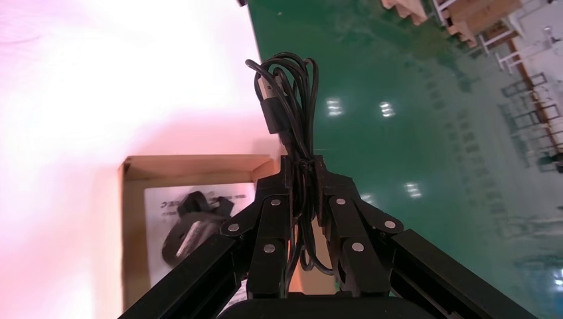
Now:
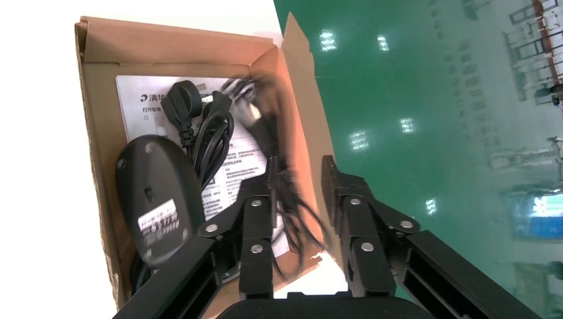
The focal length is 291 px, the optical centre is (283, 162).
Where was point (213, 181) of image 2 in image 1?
hidden
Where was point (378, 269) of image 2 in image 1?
on the gripper
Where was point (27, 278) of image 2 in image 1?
out of view
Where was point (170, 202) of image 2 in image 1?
hidden
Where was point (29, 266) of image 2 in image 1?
out of view
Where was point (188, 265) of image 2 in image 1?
on the gripper
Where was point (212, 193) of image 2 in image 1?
hidden
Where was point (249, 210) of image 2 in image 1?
on the gripper
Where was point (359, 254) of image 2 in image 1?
on the gripper
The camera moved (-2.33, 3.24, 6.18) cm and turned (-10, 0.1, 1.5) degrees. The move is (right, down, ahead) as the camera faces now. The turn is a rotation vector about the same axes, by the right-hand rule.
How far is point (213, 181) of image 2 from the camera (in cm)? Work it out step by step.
In image 1: hidden, so can't triangulate
Depth by eye ≈ 31.2 cm
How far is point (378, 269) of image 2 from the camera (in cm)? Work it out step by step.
In image 1: it moves with the camera, so can't triangulate
Depth by eye ≈ 7.7 cm
